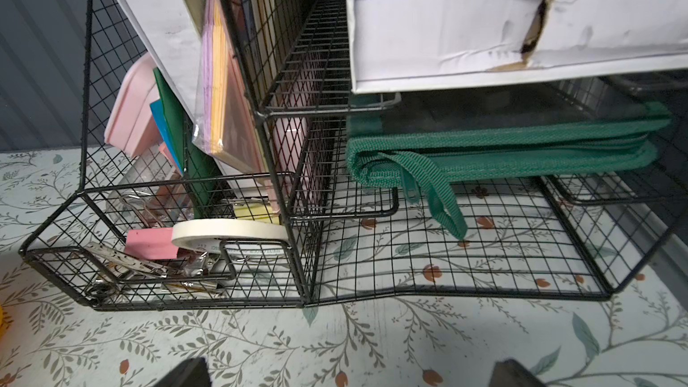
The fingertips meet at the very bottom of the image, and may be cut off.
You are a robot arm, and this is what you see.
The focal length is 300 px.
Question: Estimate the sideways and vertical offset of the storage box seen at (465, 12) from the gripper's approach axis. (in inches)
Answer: The gripper should go 1.8 in right and 3.8 in up.

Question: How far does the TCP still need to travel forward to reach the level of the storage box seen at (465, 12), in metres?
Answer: Approximately 0.081 m.

